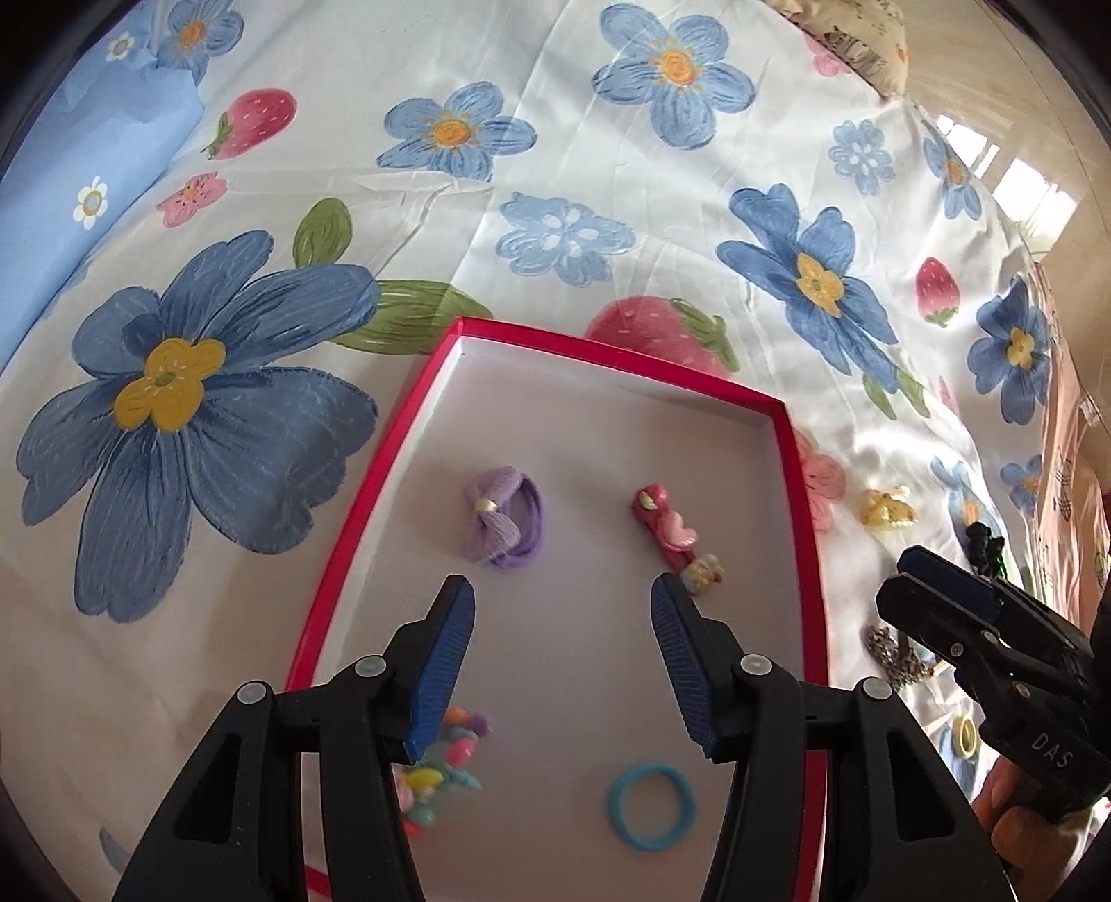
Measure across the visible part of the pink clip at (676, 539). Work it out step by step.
Real size ≈ 5.7 cm
Edge pixels: (640, 490), (709, 585)
Size in pixels = √((709 - 640)² + (585 - 490)²) = 117 px
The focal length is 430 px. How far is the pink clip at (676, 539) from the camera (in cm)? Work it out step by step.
Depth = focal length × real size / size in pixels = 430 × 5.7 / 117 = 20.9 cm
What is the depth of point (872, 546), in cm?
24.4
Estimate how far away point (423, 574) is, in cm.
17.5
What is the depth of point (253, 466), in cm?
16.7
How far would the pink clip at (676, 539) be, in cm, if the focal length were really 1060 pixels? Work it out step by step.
Depth = focal length × real size / size in pixels = 1060 × 5.7 / 117 = 51.6 cm
